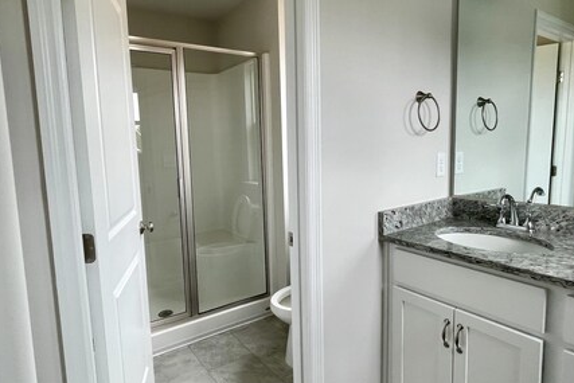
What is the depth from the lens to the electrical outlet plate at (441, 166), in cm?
175.9
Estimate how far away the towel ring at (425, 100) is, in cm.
164.7
